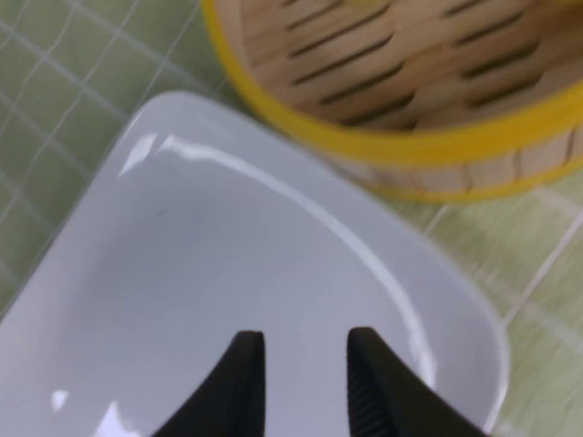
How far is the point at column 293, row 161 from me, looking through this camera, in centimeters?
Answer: 27.5 cm
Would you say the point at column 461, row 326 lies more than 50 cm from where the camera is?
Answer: No
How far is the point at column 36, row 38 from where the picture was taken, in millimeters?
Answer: 409 mm
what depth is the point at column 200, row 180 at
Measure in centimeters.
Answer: 30.5 cm
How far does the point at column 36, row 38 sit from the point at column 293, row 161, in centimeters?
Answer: 25.5 cm
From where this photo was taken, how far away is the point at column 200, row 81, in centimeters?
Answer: 33.6 cm
